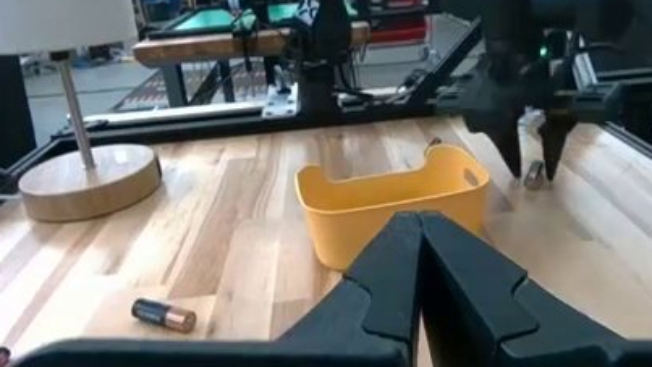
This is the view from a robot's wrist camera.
From the camera, how far is point (x=298, y=26)?
70.9 cm or so.

checking depth order, point (x=337, y=327) or point (x=0, y=223) nearer the camera?
Pretty sure it's point (x=337, y=327).

Measured from the camera, is point (x=478, y=147) farther than point (x=596, y=307)? (yes/no)
yes

For this image, determine the depth of point (x=152, y=160).
Its depth is about 61.4 cm.

What's the straight distance from point (x=0, y=223) over to point (x=152, y=160)?
Approximately 15.9 cm.

Please report the distance between the lens and point (x=539, y=172).
It's 53.2 cm away.

Let me check the distance from point (x=478, y=147) to point (x=298, y=26).
Best guess: 29.4 cm.

Point (x=337, y=327) is how far from point (x=596, y=307)?
Estimated: 34.7 cm.

